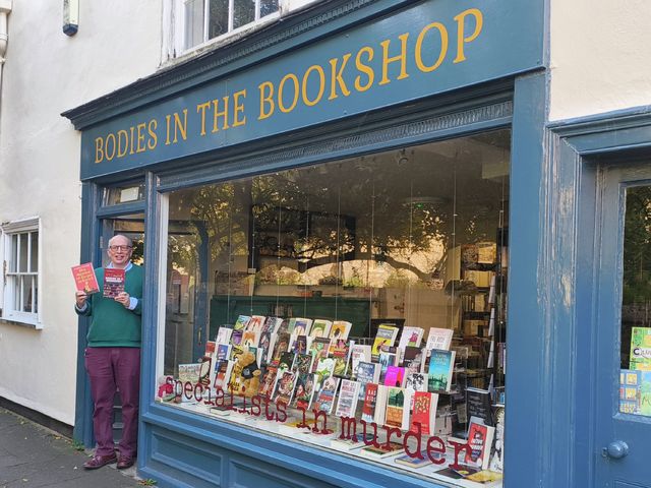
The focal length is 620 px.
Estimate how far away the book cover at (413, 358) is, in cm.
379.1
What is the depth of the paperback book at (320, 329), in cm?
453.9
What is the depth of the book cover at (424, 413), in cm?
349.0
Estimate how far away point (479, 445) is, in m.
3.19
